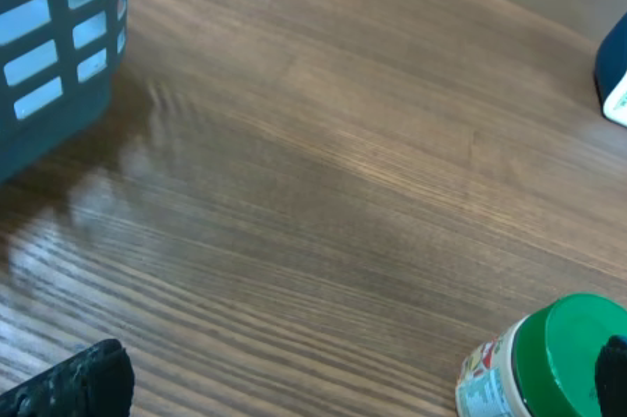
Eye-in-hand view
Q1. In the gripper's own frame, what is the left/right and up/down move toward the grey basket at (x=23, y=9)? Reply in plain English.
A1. The in-plane displacement from the gripper axis to the grey basket at (x=23, y=9) amounts to 133 mm left and 63 mm up.

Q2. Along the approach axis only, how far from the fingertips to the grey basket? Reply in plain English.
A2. Along the tool axis, the grey basket sits beyond the tool tip by 119 mm.

